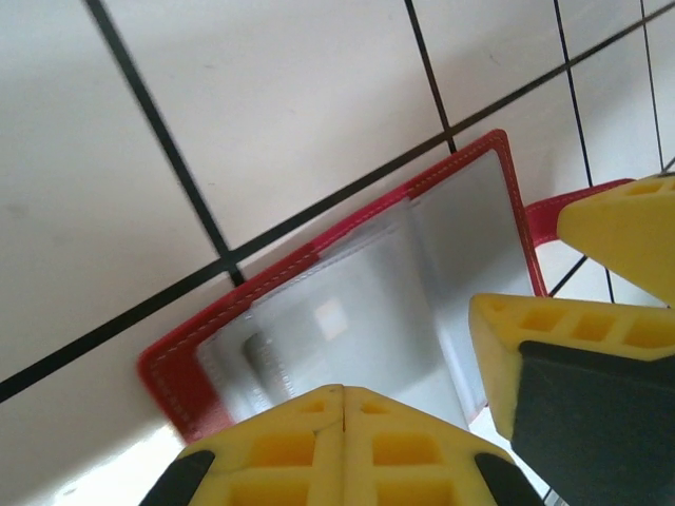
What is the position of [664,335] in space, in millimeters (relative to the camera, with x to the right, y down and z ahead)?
(70, 17, 88)

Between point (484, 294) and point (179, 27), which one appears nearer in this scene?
point (179, 27)

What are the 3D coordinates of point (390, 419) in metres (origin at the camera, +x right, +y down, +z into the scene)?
(0.010, 0.029, 0.075)

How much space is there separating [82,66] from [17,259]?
0.147 feet

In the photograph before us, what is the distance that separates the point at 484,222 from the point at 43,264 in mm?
144

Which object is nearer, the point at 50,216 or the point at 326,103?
the point at 50,216

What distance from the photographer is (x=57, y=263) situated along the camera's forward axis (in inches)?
3.63

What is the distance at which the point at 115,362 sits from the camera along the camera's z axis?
0.328ft

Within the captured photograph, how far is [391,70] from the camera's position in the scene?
0.14 metres

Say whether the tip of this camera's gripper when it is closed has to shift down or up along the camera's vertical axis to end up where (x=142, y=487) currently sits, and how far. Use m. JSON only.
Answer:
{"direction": "down", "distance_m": 0.025}

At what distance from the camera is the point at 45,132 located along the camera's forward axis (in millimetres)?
89

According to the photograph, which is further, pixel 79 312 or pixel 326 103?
pixel 326 103

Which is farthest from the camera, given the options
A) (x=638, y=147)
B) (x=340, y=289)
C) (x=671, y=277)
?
(x=638, y=147)

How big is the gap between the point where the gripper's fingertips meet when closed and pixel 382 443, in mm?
23

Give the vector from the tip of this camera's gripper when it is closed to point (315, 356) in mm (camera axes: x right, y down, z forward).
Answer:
(-7, -5, 28)

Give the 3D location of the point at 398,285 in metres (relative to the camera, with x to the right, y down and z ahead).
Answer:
(0.021, 0.010, 0.141)

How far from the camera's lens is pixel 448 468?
0.198ft

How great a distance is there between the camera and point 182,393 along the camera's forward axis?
103mm

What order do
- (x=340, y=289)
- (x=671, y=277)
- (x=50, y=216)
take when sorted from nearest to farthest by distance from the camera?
(x=50, y=216)
(x=340, y=289)
(x=671, y=277)

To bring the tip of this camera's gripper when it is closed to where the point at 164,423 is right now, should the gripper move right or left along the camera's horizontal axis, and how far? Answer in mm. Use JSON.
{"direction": "left", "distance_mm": 46}

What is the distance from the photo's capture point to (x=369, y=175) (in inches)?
5.53

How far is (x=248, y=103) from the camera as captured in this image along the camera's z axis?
115mm

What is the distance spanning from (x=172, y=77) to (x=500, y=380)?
0.11 m

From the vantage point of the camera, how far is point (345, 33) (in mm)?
132

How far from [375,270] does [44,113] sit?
0.10m

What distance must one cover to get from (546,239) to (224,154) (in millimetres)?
152
